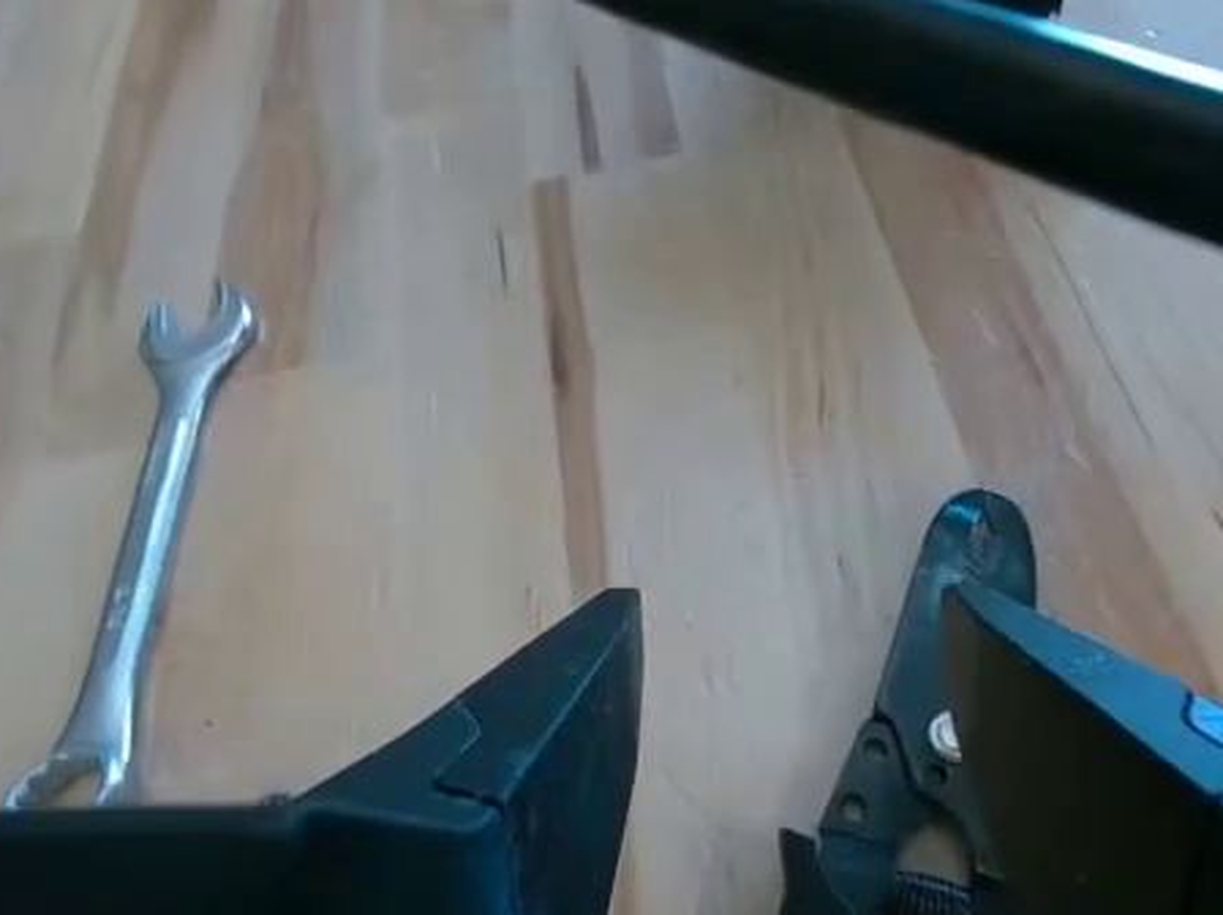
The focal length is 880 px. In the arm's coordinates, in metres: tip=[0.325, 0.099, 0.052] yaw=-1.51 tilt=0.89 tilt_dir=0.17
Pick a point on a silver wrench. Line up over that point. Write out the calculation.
Silver wrench: pixel (189, 358)
Going straight down, the gripper lands at: (817, 740)
Error right in the picture ≈ -0.153 m
Error up in the picture ≈ 0.096 m
Picture right, in the arm's axes = (cos(yaw), sin(yaw)) = (cos(-1.51), sin(-1.51)) = (0.061, -0.998)
Picture up, in the arm's axes = (-sin(yaw), cos(yaw)) = (0.998, 0.061)
Move = error right × picture right + error up × picture up = -0.153 × (0.061, -0.998) + 0.096 × (0.998, 0.061) = (0.086, 0.159) m
New position = tip + move = (0.325, 0.099) + (0.086, 0.159) = (0.411, 0.258) m
Length of the move = √(0.086² + 0.159²) = 0.181 m
Lined up to begin with (within 0.02 m)? 0.181 ≥ 0.02, so no
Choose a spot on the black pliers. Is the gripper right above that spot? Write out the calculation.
Black pliers: pixel (902, 793)
Going straight down, the gripper lands at: (817, 740)
Error right in the picture ≈ 0.014 m
Error up in the picture ≈ -0.011 m
Picture right, in the arm's axes = (cos(yaw), sin(yaw)) = (cos(-1.51), sin(-1.51)) = (0.061, -0.998)
Picture up, in the arm's axes = (-sin(yaw), cos(yaw)) = (0.998, 0.061)
Move = error right × picture right + error up × picture up = 0.014 × (0.061, -0.998) + (-0.011) × (0.998, 0.061) = (-0.010, -0.015) m
New position = tip + move = (0.325, 0.099) + (-0.010, -0.015) = (0.315, 0.084) m
Length of the move = √((-0.010)² + (-0.015)²) = 0.018 m
Lined up (within 0.02 m)? 0.018 < 0.02, so yes
